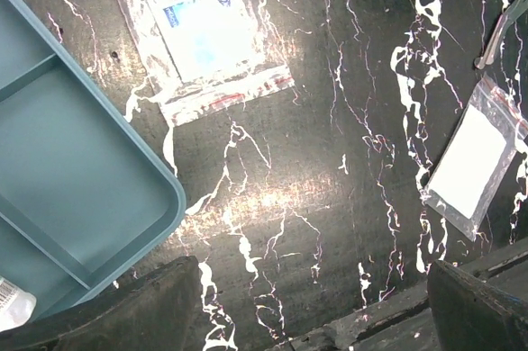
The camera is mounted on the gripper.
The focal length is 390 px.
Approach-axis distance from fingertips to the darker teal divided tray @ (62, 204), please. Use inches. Number only.
2.8

The darker teal divided tray @ (62, 204) on the left side of the tool? Return a boolean.
true

